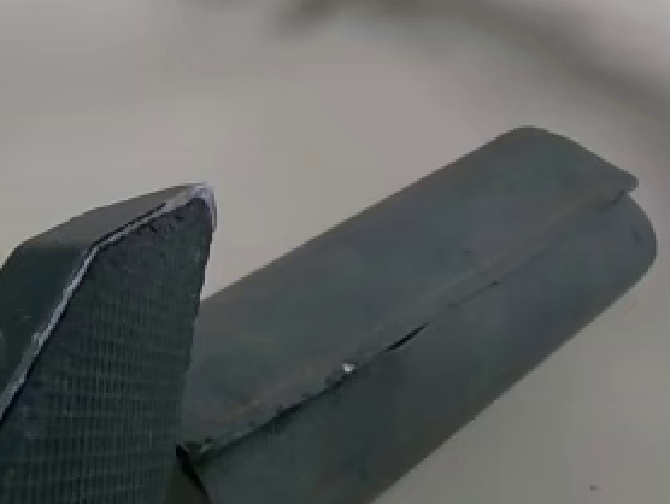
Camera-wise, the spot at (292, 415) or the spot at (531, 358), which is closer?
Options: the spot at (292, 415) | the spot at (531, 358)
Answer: the spot at (292, 415)
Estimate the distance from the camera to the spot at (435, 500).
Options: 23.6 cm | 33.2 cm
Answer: 23.6 cm
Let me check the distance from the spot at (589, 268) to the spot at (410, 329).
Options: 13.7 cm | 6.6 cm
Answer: 6.6 cm
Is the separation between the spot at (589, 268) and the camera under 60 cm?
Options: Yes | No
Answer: Yes
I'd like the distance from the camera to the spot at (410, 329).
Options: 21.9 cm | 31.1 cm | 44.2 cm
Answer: 21.9 cm
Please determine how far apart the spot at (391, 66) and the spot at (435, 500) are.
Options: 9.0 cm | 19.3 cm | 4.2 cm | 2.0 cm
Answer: 19.3 cm
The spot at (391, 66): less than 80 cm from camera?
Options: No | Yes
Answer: Yes
